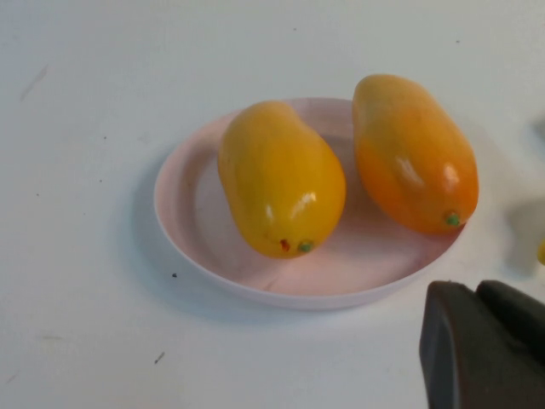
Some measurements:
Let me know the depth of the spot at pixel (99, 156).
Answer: 36.9 centimetres.
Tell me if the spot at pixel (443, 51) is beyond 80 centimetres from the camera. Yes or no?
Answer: No.
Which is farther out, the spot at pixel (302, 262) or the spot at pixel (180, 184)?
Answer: The spot at pixel (180, 184).
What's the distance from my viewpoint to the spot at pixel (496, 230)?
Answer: 28.9 centimetres.
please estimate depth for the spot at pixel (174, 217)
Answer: 29.9 centimetres.
